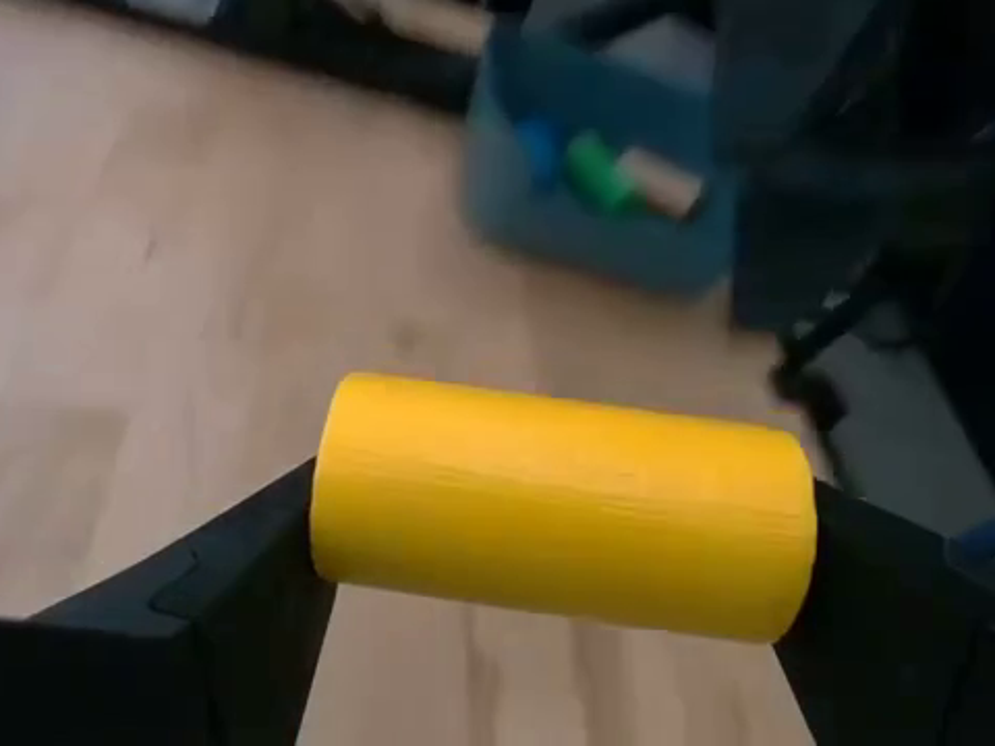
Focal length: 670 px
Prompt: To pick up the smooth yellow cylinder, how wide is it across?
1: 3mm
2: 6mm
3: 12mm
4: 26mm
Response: 4

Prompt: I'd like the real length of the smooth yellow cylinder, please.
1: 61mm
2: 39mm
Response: 1

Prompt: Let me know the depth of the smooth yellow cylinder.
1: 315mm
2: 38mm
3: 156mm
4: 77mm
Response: 4

